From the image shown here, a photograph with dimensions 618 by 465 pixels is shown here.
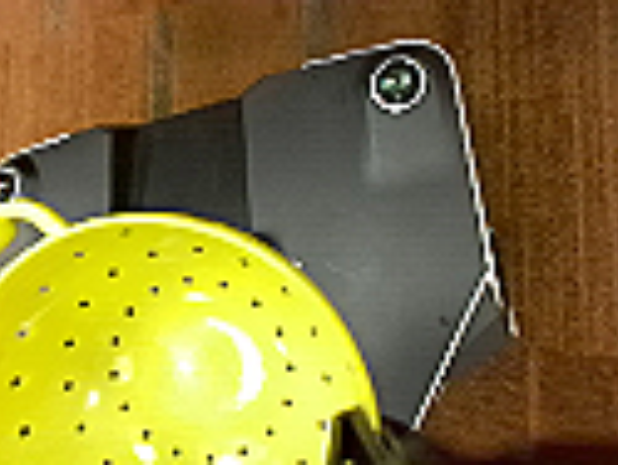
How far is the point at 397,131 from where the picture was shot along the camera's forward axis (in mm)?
434

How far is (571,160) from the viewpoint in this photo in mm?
644

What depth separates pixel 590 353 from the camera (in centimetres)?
62.4

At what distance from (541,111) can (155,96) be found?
68.0 centimetres

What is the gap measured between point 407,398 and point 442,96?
0.278 m

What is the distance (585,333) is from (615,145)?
10.39 inches

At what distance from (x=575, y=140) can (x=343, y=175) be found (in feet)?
1.327

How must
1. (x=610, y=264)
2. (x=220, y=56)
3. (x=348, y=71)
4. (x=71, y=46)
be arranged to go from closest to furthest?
1. (x=348, y=71)
2. (x=610, y=264)
3. (x=220, y=56)
4. (x=71, y=46)

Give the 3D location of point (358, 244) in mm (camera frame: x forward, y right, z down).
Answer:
(429, 47, 12)

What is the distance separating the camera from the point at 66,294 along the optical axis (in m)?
0.134

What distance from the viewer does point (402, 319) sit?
1.323 feet

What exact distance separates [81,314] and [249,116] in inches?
15.19

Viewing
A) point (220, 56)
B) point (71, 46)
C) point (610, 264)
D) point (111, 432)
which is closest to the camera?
point (111, 432)

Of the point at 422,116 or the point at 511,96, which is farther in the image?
the point at 511,96

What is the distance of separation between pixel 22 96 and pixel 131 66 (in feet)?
0.985

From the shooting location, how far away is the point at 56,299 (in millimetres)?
132

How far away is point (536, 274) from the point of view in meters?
0.648

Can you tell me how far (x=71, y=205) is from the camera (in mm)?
571

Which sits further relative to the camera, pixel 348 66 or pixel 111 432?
pixel 348 66

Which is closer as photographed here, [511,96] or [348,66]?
[348,66]

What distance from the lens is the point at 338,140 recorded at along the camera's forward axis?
0.452 meters

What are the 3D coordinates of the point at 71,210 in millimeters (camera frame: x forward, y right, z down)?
(570, -308, -29)

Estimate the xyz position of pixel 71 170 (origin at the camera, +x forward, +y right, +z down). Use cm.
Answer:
(57.9, -31.3, -8.2)
